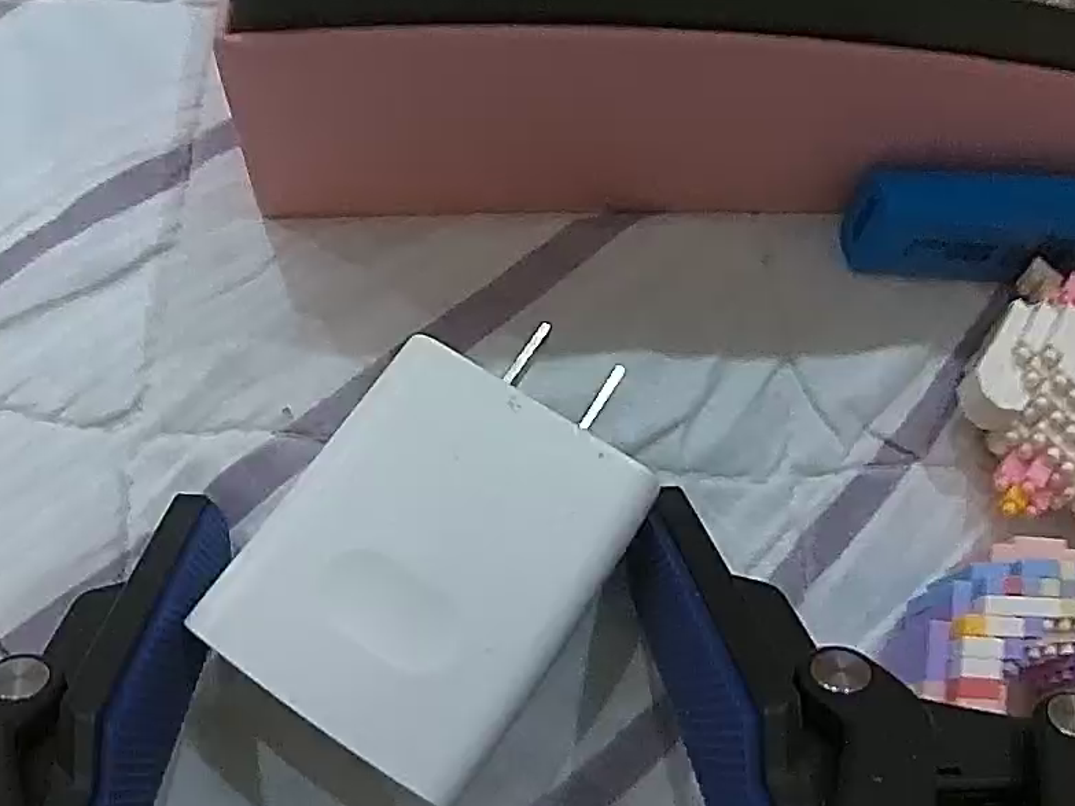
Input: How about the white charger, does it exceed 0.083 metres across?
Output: no
